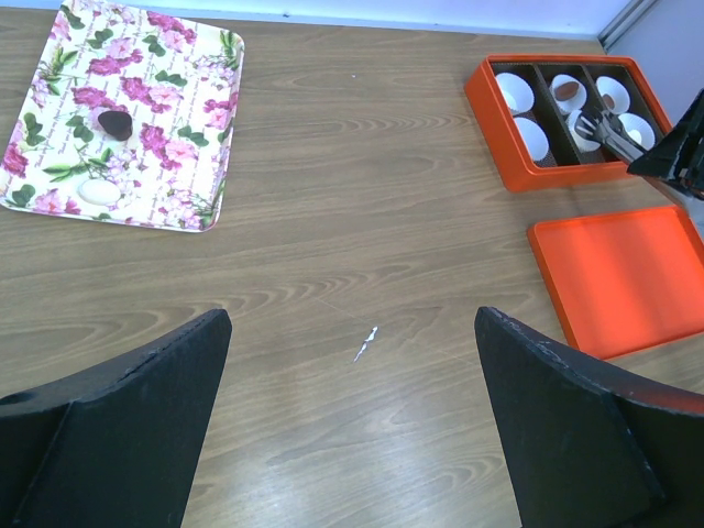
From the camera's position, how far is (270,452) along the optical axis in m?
0.410

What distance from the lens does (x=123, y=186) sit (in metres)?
0.456

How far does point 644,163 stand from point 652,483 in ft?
1.849

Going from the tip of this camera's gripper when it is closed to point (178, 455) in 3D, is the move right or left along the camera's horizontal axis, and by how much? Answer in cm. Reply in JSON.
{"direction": "left", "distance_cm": 4.3}

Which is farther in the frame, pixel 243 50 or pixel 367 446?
pixel 243 50

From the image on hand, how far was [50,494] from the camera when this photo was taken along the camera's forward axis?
0.216 feet

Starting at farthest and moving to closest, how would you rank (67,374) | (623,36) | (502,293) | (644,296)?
(623,36) → (644,296) → (502,293) → (67,374)

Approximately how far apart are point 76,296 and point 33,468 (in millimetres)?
414

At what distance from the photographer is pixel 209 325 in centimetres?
13.2

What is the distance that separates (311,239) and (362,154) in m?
0.145

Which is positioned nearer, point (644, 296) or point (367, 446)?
point (367, 446)

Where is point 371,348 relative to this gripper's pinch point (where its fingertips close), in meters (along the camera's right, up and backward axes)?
(0.019, -0.071, -0.326)

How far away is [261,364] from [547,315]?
36.9cm

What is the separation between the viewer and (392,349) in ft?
1.580

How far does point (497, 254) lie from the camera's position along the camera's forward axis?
0.570m

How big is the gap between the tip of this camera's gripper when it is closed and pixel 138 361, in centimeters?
7.1

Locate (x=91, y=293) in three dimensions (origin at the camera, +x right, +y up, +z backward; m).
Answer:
(-0.257, -0.025, -0.415)

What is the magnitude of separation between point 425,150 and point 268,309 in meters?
0.314

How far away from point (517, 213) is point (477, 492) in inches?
14.26

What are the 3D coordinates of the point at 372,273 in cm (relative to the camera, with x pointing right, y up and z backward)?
(2.0, -0.7, -50.7)

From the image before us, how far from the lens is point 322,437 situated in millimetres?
428

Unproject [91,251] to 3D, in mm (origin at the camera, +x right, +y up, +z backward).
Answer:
(-265, 16, -428)

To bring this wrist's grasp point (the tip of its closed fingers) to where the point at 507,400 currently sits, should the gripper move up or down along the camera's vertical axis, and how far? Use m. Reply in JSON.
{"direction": "down", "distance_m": 0.019}

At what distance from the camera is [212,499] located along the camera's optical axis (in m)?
0.384

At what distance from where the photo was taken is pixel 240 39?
561mm

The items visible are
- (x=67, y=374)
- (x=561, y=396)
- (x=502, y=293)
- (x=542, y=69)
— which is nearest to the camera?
(x=561, y=396)

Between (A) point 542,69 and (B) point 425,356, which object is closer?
(B) point 425,356
